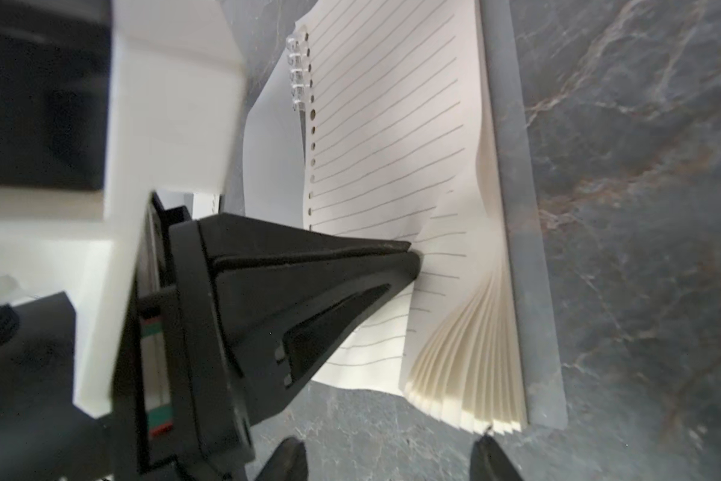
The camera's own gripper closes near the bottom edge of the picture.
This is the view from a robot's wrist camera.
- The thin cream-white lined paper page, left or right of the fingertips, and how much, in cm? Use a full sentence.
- The lateral move that lines the hand up with the thin cream-white lined paper page is 0.3 cm right.
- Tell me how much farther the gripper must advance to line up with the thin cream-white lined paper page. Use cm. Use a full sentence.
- Along where the gripper points, the separation between its tips and the thin cream-white lined paper page is 11.5 cm.
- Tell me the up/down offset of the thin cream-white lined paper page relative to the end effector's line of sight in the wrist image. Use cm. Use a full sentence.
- For the arm to point straight at the thin cream-white lined paper page, its up/down shift in the gripper's own frame is 2.9 cm up.
